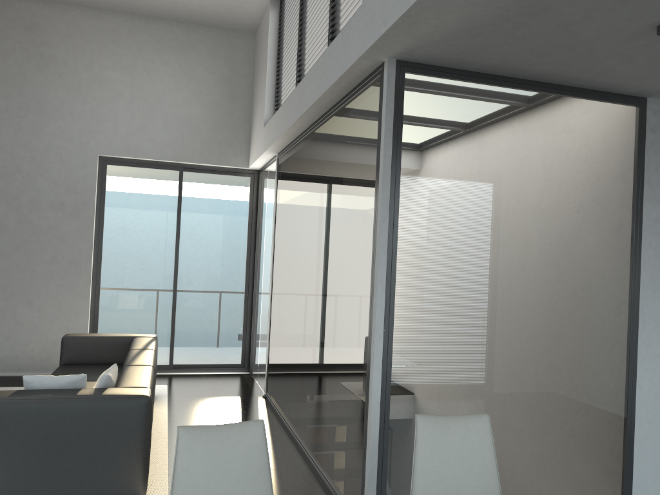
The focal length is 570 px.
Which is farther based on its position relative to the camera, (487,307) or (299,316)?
(299,316)

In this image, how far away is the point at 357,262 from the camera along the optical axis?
354 centimetres

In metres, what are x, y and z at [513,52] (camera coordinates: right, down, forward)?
(0.97, -1.03, 3.03)

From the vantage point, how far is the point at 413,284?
3242 millimetres

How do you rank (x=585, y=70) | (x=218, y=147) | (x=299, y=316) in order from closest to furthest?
(x=585, y=70)
(x=299, y=316)
(x=218, y=147)

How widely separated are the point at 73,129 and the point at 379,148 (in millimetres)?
5103

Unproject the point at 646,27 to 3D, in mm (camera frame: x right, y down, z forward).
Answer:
(1459, -1016, 2639)

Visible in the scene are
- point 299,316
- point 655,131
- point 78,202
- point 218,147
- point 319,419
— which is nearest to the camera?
point 655,131

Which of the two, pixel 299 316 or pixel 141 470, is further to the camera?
pixel 299 316

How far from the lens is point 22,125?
6.79 meters

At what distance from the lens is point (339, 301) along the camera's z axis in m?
3.86

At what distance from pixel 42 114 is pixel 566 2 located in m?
6.30

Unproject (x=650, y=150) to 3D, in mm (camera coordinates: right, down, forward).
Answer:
(2073, -628, 3702)

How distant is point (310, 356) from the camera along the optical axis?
454 centimetres

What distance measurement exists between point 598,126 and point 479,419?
2.23 m

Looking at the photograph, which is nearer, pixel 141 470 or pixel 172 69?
pixel 141 470

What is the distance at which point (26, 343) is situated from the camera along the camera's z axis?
6793 mm

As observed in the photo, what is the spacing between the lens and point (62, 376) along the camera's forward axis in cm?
364

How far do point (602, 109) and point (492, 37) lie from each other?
1205 millimetres

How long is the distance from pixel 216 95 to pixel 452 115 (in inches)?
189

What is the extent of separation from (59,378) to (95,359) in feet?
7.43

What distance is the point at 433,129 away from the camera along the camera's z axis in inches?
129

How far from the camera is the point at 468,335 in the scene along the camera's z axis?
10.9 ft
